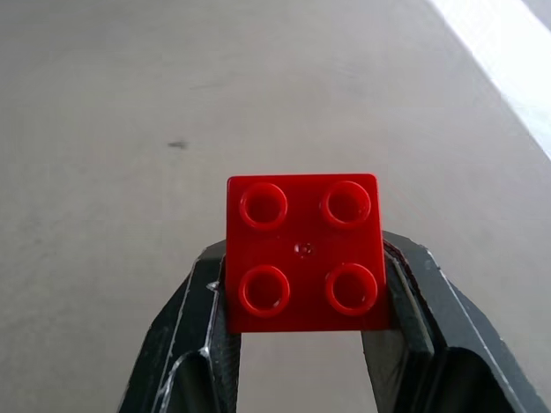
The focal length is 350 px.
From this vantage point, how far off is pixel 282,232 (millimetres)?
72 mm
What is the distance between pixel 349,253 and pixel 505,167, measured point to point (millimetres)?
143 mm
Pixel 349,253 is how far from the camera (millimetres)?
70 mm
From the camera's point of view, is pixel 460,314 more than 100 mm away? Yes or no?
No
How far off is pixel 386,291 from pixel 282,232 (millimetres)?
24 mm
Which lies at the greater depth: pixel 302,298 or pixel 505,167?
Pixel 505,167
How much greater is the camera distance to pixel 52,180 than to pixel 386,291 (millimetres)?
89 mm
